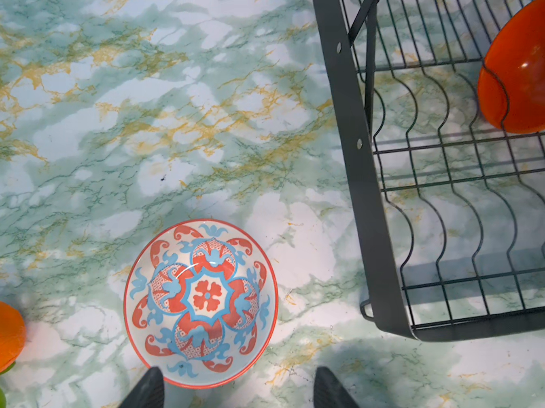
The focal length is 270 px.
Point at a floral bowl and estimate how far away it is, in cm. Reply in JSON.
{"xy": [200, 298], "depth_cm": 26.4}
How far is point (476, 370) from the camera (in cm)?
26.4
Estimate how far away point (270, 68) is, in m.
0.321
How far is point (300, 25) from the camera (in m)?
0.334
